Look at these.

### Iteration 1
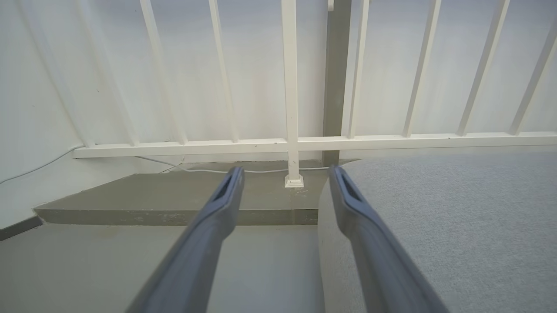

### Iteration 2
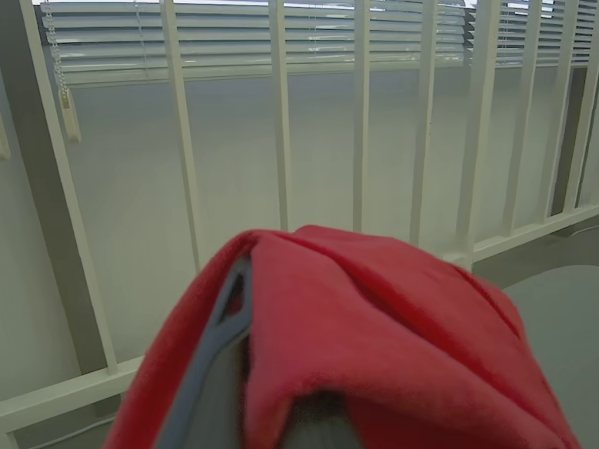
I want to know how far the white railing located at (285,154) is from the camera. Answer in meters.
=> around 0.688 metres
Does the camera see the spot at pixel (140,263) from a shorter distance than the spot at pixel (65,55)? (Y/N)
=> N
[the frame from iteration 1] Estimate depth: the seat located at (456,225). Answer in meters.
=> around 0.262 metres
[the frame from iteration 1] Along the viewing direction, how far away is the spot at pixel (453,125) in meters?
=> around 0.899 metres
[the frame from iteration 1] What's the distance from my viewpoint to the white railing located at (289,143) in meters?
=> around 0.729 metres
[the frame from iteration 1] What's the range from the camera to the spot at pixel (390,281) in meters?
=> around 0.057 metres
